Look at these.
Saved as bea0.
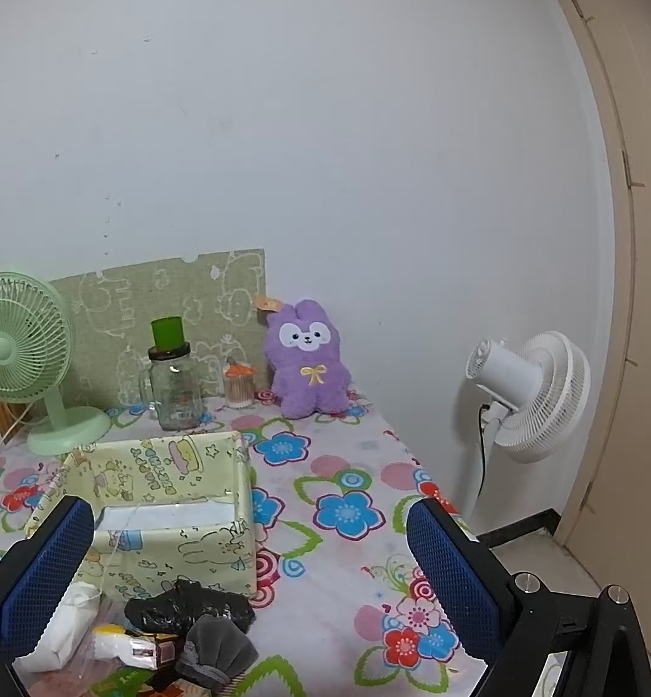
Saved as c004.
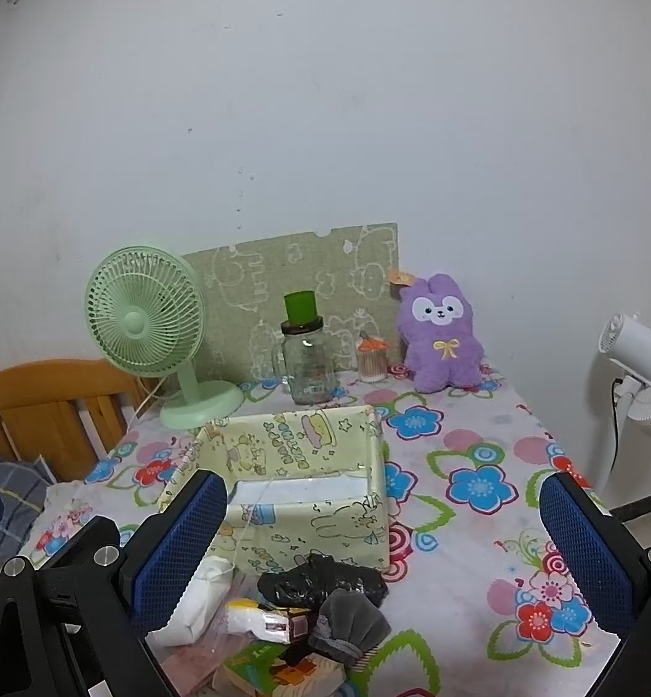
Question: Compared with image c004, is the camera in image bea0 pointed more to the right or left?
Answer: right

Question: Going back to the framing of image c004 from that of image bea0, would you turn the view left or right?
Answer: left

